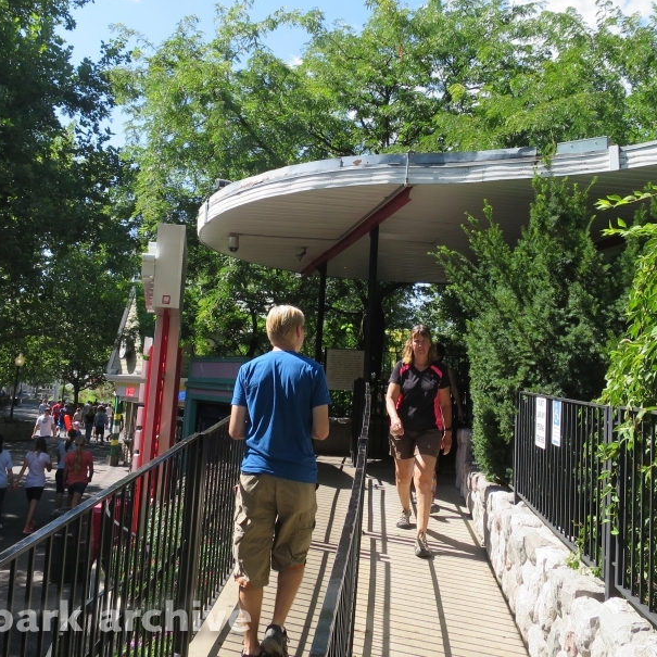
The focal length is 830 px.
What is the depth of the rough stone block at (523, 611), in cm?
532.2
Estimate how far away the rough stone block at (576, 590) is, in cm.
447.3
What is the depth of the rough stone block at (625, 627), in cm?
380.5
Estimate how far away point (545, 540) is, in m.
5.488
